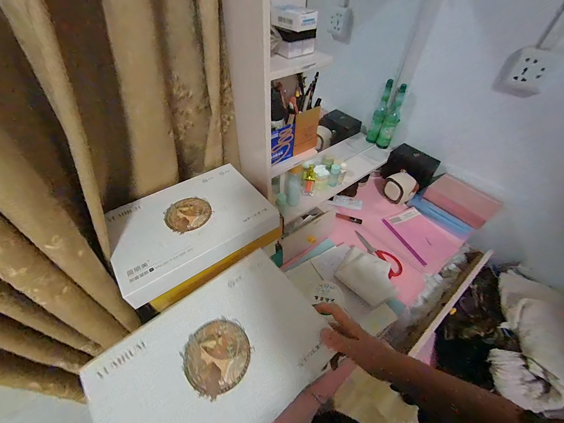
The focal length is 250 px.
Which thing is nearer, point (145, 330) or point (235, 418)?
point (235, 418)

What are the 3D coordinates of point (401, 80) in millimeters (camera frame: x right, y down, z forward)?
(407, -449, 851)

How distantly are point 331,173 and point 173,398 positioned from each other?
0.69 metres

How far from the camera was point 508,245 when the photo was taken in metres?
0.85

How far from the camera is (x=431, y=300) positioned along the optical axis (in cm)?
78.8

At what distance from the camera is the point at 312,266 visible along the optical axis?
0.72m

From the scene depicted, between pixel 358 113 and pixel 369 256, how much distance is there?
67.6 centimetres

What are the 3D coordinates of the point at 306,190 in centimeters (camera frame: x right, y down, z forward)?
(7.9, -6.7, 80.2)

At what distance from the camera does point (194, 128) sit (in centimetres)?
56.0

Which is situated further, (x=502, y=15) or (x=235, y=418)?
(x=502, y=15)

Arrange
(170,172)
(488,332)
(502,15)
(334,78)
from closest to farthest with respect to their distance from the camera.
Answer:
(170,172) → (502,15) → (488,332) → (334,78)

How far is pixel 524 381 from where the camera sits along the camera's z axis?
2.086ft

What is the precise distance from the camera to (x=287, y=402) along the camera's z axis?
321 mm

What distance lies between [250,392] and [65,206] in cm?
34.5

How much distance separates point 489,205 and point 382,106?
506 millimetres

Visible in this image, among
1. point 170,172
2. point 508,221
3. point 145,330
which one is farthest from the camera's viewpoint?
point 508,221

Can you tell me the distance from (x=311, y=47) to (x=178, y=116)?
300 mm

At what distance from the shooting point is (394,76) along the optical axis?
2.808 ft

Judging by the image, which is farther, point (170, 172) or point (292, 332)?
point (170, 172)

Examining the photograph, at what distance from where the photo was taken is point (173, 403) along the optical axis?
0.30 metres

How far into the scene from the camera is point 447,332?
2.522ft

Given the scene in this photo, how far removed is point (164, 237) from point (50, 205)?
16.9 centimetres

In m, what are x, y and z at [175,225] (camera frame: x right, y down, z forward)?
(-0.198, 0.026, 0.465)
